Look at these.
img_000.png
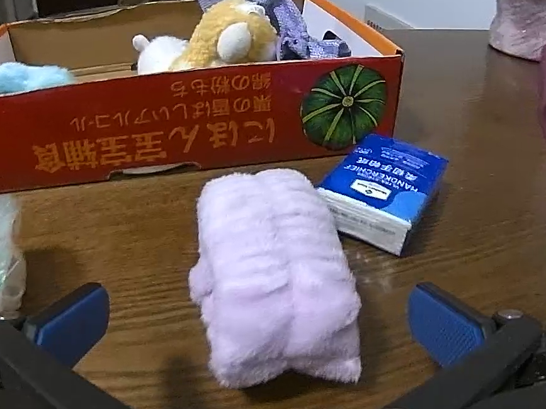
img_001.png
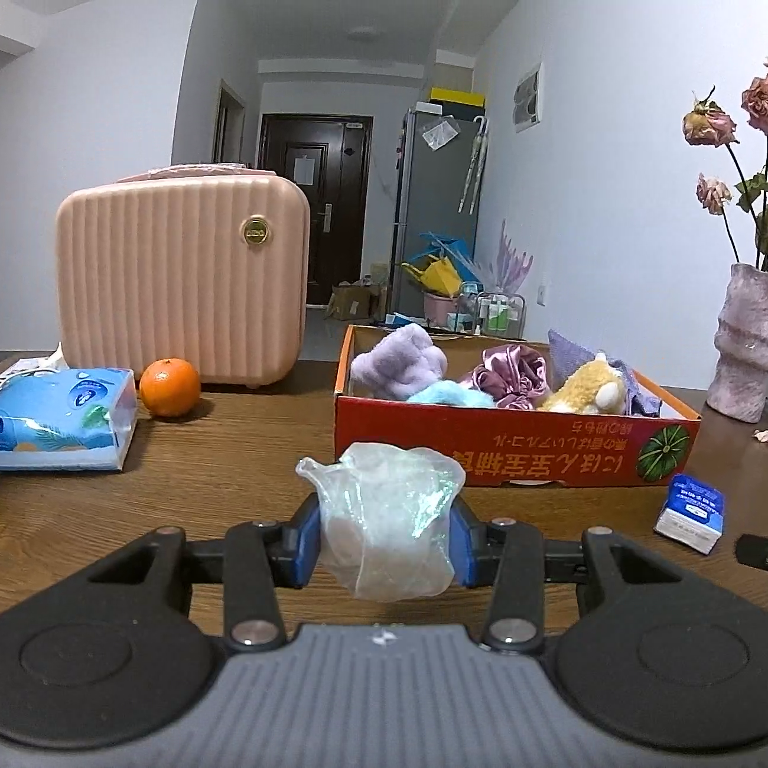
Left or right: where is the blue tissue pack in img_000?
right
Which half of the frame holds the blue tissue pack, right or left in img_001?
left
